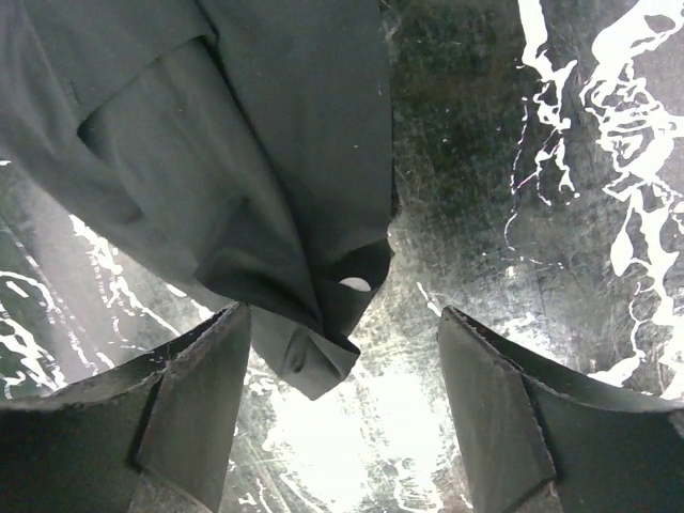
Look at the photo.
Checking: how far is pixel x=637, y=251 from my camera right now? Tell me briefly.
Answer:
6 inches, roughly.
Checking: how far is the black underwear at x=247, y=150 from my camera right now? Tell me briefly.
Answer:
6 inches, roughly.
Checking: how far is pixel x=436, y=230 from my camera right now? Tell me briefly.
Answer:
6 inches, roughly.
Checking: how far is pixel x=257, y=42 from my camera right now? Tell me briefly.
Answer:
5 inches, roughly.
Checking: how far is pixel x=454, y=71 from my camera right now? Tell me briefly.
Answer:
5 inches, roughly.
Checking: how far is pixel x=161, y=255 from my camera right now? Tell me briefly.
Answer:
7 inches, roughly.
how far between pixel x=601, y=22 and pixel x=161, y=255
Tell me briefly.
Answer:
Just about 7 inches.
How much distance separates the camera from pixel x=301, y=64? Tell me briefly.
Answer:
Its depth is about 5 inches.
